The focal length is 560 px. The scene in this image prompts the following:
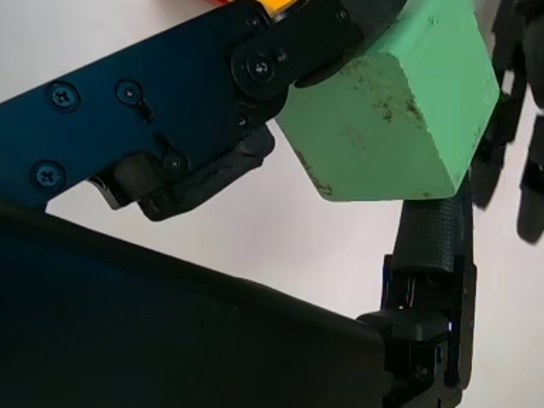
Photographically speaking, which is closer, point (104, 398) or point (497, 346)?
point (104, 398)

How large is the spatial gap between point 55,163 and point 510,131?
0.335m

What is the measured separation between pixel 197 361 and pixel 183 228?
1.008 feet

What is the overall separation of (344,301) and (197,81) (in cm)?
42.1

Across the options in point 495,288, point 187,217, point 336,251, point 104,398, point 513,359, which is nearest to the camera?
point 104,398

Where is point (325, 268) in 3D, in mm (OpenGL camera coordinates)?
(44, -53, -457)

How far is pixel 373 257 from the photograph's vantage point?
47.9 centimetres

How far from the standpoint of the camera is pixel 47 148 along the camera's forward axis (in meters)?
0.074

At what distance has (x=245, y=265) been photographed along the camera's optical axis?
41.2 cm

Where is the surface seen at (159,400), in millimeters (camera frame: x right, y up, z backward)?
(-12, -22, -64)

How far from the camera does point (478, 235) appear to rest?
21.22 inches

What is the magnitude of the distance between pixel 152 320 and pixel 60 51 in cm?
25.8

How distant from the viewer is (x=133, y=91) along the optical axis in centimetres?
8.1

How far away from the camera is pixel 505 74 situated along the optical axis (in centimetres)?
34.5

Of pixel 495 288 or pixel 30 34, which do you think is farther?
pixel 495 288

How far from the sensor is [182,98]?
85mm

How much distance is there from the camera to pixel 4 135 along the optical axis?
71mm
